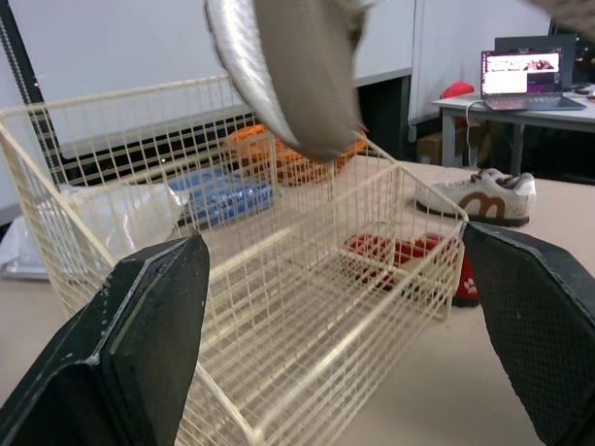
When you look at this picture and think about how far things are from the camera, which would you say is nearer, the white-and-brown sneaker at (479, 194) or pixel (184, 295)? Pixel (184, 295), I think.
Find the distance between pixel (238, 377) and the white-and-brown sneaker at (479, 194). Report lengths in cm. They're about 40.8 cm apart.
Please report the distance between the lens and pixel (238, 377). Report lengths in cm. About 31.8 cm from the camera.
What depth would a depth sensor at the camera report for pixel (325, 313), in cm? Its depth is about 38.5 cm.
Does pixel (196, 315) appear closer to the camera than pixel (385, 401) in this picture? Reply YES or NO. YES
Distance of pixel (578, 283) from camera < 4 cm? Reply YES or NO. NO
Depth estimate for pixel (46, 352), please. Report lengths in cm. Somewhere near 5.8 cm.
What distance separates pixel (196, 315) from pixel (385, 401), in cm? 25.1 cm or so.
